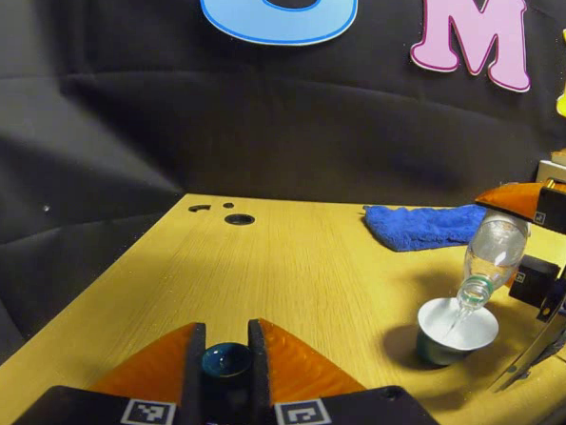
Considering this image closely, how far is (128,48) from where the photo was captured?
0.439 metres

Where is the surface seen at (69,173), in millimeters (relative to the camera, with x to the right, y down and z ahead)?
(-437, -84, 512)

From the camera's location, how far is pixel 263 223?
552mm

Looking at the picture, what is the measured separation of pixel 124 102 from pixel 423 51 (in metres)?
0.604

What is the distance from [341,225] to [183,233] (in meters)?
0.287

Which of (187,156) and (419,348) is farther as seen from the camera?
(187,156)

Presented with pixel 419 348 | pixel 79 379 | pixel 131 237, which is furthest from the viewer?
pixel 131 237

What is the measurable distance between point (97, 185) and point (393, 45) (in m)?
0.684

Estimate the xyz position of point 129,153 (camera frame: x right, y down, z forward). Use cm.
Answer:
(-32.0, -13.8, 57.0)

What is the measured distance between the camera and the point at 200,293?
31.3 cm

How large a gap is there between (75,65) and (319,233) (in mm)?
608

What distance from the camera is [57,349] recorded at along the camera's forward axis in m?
0.178

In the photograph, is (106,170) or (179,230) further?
(106,170)

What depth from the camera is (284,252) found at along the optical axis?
443mm

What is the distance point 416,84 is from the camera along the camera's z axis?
0.505 m

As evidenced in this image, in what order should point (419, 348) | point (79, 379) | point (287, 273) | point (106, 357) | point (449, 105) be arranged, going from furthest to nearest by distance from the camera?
point (449, 105)
point (287, 273)
point (419, 348)
point (106, 357)
point (79, 379)

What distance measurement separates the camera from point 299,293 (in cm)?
34.2

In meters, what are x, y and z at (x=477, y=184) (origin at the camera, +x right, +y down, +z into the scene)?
(0.483, -0.062, 0.636)

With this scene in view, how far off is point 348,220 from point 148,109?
0.467m

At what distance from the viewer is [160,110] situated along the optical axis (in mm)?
521

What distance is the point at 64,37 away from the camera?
1.304ft

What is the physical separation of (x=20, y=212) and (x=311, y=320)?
57.9 cm

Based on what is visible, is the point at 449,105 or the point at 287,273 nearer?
the point at 287,273
